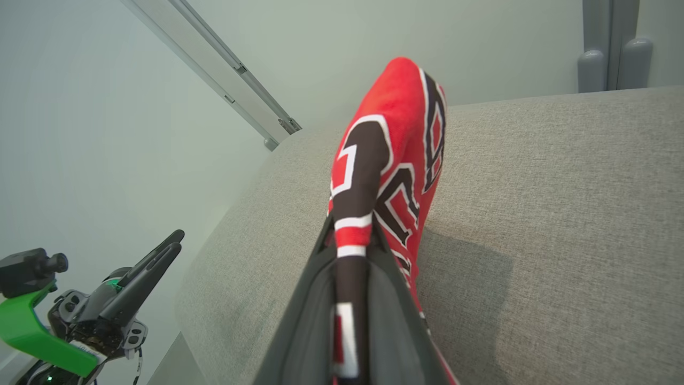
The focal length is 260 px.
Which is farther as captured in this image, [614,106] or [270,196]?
[270,196]

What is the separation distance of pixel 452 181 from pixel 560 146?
0.303 ft

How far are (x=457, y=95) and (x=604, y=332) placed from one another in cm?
56.3

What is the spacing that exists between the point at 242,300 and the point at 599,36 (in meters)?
0.624

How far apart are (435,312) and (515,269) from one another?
0.213 ft

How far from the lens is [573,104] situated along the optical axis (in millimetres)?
241

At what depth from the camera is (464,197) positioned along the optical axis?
240 millimetres

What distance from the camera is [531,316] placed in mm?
165

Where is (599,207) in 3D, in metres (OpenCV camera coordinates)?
(0.180, 0.012, 0.179)

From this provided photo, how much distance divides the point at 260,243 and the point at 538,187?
0.328 m

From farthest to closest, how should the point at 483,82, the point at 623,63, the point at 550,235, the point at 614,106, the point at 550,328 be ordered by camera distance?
the point at 483,82 → the point at 623,63 → the point at 614,106 → the point at 550,235 → the point at 550,328

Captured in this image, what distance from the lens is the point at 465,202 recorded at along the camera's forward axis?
0.776ft

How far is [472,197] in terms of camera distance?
236 mm

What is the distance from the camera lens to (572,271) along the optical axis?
0.166m

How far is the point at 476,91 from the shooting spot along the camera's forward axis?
57.2 cm

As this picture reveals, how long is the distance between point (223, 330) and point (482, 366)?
284 mm

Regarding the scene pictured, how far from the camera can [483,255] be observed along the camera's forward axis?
0.665ft

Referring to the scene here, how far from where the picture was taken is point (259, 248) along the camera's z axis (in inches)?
14.45

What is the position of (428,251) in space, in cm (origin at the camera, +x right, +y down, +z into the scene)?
(7.3, 5.3, 23.0)

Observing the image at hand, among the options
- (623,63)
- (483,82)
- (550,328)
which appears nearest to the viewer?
(550,328)

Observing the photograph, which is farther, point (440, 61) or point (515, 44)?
point (440, 61)

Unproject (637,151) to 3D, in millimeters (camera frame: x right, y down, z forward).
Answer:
(221, -29, 188)

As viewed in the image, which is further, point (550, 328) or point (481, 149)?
point (481, 149)
